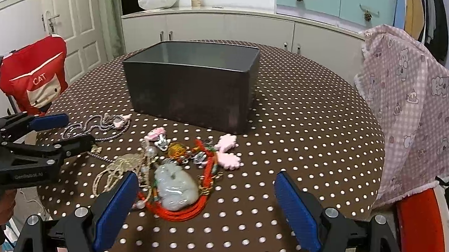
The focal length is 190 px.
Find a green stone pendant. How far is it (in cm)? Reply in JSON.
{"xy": [174, 186], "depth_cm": 13.7}
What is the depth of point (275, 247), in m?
0.102
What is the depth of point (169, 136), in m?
0.193
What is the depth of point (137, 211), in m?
0.126
